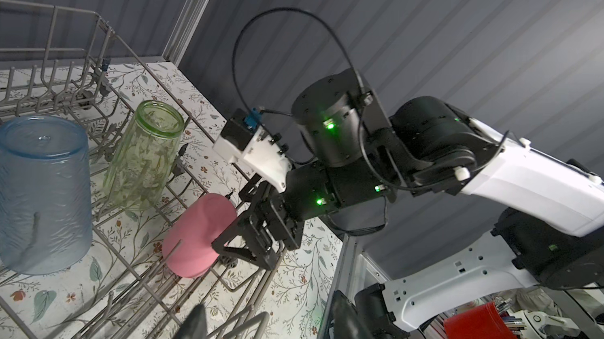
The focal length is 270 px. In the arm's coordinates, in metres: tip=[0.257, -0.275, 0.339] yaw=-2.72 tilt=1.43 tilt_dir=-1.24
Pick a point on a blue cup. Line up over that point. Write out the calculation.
Blue cup: pixel (41, 144)
Going straight down, the gripper lands: below the image
Offset right in the image ≈ -0.147 m
Offset up in the image ≈ 0.152 m
Image right, in the arm's axes = (cos(yaw), sin(yaw)) = (cos(-2.72), sin(-2.72)) = (-0.912, -0.409)
Image up, in the arm's axes = (-sin(yaw), cos(yaw)) = (0.409, -0.912)
Move = offset right × image right + offset up × image up = -0.147 × (-0.912, -0.409) + 0.152 × (0.409, -0.912) = (0.196, -0.079) m
Target = tip + move = (0.257, -0.275) + (0.196, -0.079) = (0.453, -0.354) m
Length of the move = √(0.196² + (-0.079)²) = 0.211 m
Already lined up (within 0.02 m)? 0.211 ≥ 0.02, so no
